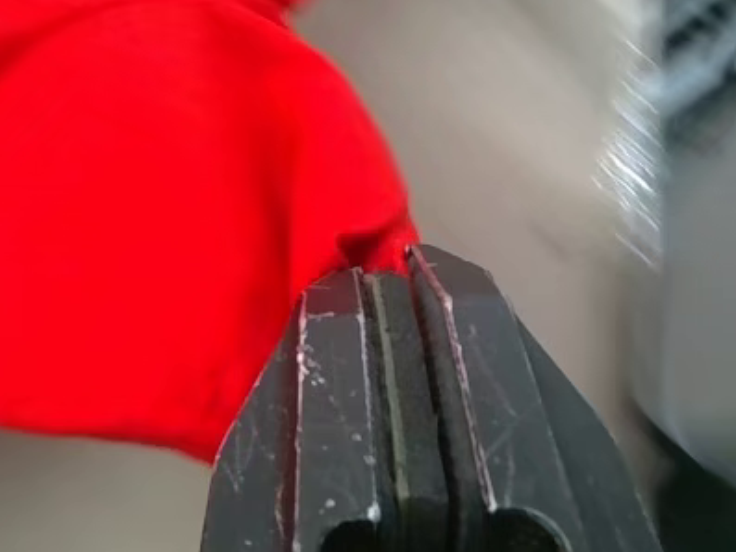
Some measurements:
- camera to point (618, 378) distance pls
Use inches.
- 9.2 inches
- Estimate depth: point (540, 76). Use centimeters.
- 30.6 centimeters
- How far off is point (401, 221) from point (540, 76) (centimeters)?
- 23.1 centimeters
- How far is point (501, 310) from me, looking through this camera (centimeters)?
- 7.4 centimeters
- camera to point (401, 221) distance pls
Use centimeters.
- 9.9 centimeters
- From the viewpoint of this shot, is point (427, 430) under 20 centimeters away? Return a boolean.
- True
